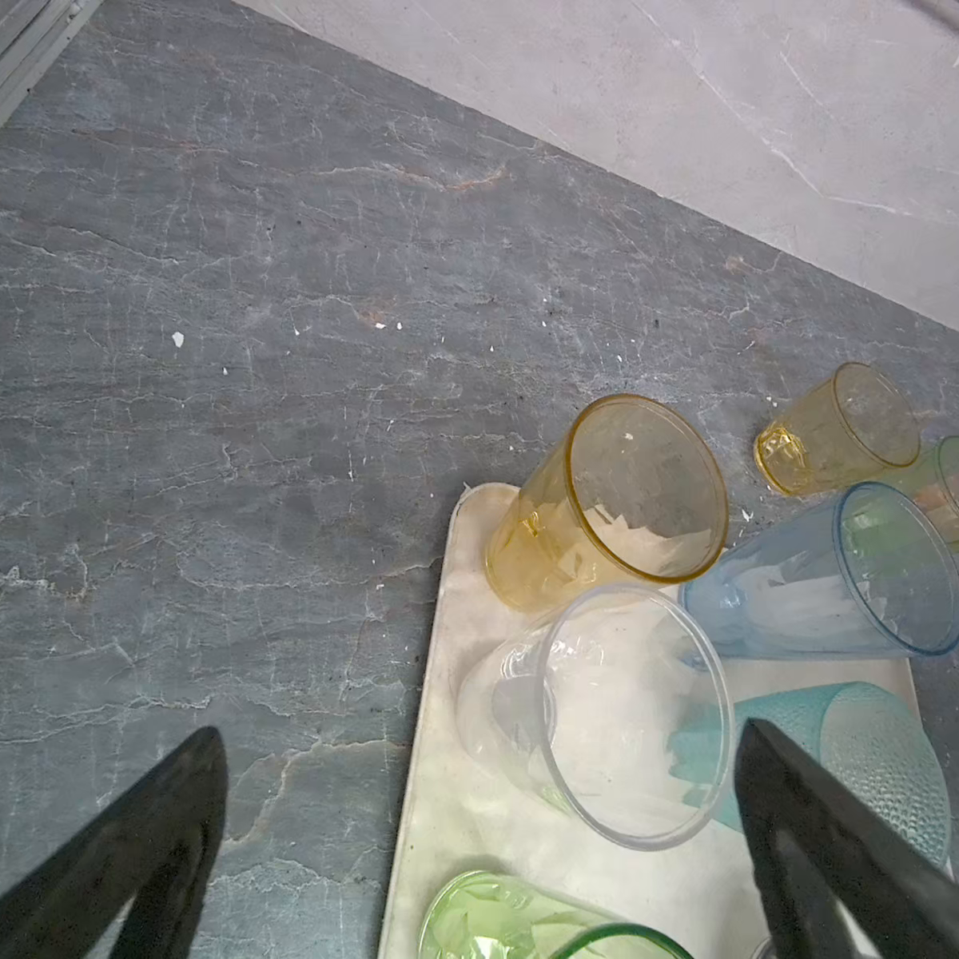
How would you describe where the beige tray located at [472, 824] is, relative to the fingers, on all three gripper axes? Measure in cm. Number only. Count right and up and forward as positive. -0.6, -20.5, 11.2
